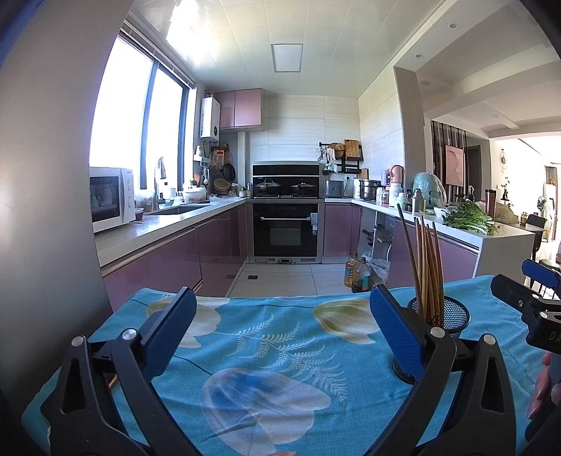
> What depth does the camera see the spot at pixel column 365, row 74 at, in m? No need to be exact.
It's 1.91 m away.
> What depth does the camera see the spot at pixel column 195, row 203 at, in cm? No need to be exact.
Approximately 188 cm.
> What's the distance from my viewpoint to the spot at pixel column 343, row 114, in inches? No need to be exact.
It's about 109 in away.
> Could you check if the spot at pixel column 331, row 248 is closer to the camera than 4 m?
yes
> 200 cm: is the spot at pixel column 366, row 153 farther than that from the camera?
yes
